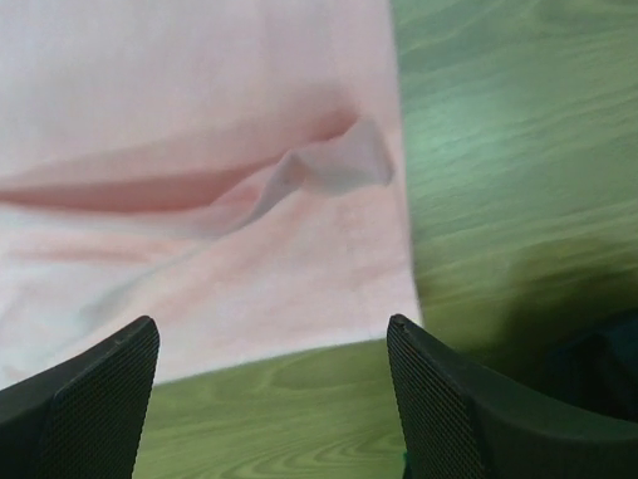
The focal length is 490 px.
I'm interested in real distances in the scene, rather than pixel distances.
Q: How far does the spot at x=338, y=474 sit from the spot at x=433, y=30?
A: 25.6cm
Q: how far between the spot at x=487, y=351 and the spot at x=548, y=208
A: 8.3cm
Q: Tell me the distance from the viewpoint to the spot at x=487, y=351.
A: 26.2cm
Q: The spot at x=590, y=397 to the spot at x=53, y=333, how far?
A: 25.6cm
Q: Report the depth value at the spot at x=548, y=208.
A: 22.4cm
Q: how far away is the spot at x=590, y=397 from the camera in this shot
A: 21.9cm
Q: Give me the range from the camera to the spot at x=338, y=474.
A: 30.5cm
